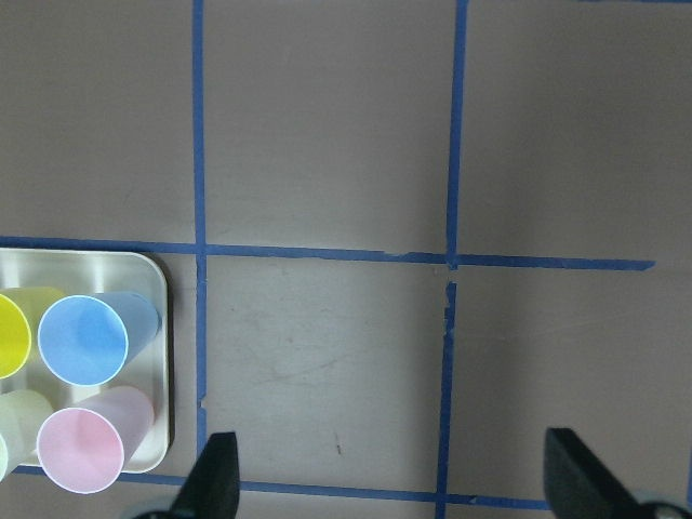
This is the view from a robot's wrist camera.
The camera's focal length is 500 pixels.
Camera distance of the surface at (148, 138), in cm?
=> 46.9 centimetres
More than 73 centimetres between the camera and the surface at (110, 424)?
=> no
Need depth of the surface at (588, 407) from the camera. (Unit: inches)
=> 18.9 inches
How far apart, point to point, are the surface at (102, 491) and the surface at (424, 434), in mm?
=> 339 millimetres
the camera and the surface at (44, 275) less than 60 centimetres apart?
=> yes
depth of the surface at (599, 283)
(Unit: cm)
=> 46.5 centimetres
